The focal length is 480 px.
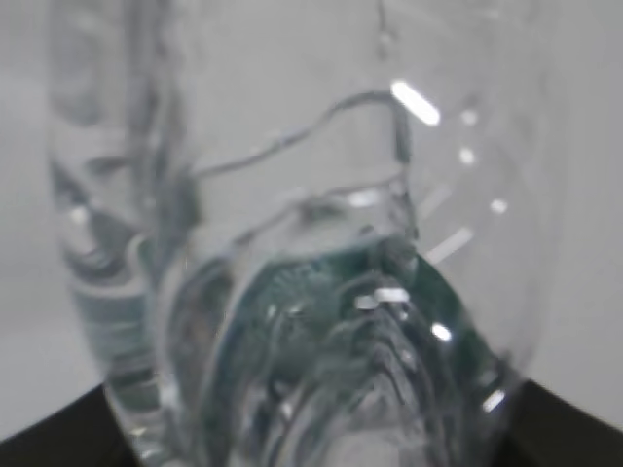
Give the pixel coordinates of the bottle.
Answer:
(292, 234)

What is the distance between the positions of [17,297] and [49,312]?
0.082 feet

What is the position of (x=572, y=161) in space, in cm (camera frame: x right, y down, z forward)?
(21.2, -4.4, 39.3)

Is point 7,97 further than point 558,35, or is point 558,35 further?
point 558,35

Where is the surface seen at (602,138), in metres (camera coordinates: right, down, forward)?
(0.232, -0.063, 0.388)

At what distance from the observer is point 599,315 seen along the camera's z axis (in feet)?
1.19

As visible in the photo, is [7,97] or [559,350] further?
[559,350]

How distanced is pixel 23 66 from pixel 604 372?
0.43 meters

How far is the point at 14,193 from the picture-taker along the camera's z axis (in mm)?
278

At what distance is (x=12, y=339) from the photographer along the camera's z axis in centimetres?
28.7

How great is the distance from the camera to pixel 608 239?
0.37 meters

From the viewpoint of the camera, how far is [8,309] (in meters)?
0.28

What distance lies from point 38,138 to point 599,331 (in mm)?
406

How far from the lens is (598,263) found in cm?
36.9

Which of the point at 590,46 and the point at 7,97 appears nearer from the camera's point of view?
the point at 7,97

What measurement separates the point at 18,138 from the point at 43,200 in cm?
4.0

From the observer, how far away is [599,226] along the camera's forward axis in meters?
0.37

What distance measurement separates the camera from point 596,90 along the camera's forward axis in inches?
15.83
